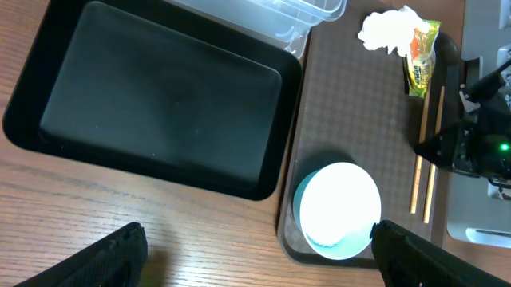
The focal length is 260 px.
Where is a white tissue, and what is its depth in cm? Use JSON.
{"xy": [387, 32], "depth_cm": 39.6}
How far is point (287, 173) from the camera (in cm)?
34.8
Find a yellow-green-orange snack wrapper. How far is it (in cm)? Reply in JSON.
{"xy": [421, 57], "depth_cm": 42.6}
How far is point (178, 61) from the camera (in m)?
0.315
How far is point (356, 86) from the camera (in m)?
0.398
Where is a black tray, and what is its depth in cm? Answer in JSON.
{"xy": [155, 96], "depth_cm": 30.4}
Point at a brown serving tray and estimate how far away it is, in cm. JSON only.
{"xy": [359, 119], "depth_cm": 39.5}
